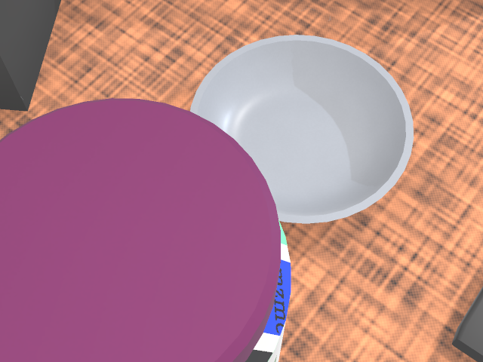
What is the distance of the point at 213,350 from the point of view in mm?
125

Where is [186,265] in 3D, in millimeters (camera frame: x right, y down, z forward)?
(-11, 16, 133)

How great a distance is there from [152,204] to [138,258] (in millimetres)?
12

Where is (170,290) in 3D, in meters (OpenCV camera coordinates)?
(-0.014, 0.021, 0.130)

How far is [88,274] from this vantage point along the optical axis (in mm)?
132

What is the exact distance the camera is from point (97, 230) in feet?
0.448

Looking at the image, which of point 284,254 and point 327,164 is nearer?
point 284,254

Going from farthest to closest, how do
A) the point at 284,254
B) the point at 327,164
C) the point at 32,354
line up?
the point at 327,164 → the point at 284,254 → the point at 32,354

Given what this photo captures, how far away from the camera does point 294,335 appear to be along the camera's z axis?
244 millimetres

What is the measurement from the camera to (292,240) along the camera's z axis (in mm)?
262

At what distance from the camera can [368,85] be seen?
28.2 cm

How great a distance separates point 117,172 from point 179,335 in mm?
38

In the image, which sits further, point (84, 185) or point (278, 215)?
point (278, 215)

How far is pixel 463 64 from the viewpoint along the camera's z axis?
11.91 inches

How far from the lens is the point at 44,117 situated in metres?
0.150

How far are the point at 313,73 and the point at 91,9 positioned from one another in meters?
0.111

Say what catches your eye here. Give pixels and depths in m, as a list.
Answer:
- bowl (312, 123): 0.283 m

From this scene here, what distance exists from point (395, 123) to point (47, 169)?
165mm
